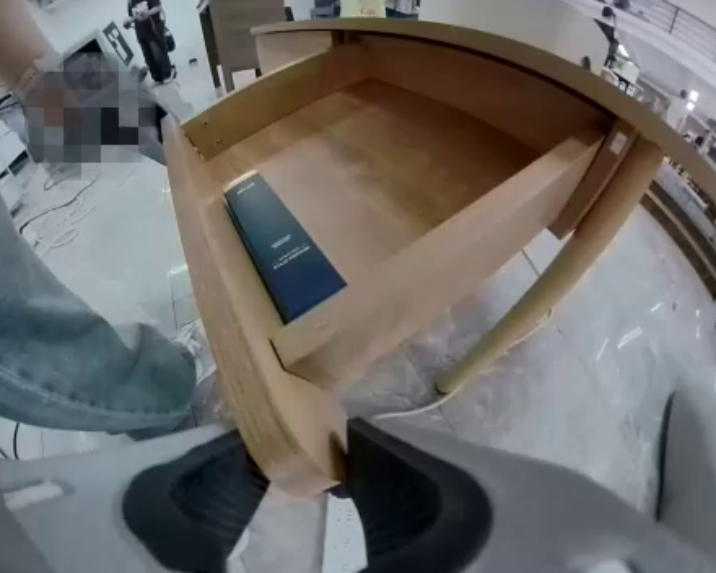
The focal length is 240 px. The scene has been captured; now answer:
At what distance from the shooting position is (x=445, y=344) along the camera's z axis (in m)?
0.496

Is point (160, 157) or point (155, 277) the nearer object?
point (160, 157)

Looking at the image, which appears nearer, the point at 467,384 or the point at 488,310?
the point at 467,384

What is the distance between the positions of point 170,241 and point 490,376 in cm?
85.4

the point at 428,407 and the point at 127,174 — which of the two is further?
the point at 127,174

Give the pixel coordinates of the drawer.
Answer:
(379, 165)

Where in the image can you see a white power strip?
(339, 541)

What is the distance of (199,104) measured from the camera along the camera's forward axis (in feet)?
4.559

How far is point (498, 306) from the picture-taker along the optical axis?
0.568 m

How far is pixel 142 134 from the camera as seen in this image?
0.189 metres

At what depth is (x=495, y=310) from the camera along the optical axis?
22.07 inches

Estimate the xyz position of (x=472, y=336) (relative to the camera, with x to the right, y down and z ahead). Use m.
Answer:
(0.245, 0.102, 0.515)

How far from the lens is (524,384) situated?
1.540 ft

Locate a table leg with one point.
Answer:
[558, 279]

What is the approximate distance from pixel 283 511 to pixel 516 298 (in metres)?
0.662

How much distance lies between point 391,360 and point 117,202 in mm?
1094

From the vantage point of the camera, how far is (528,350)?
51.7 centimetres

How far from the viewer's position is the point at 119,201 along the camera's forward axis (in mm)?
657

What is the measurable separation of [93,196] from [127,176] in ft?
0.597

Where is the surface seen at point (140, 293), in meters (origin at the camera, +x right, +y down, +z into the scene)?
(-0.523, 0.013, 0.457)
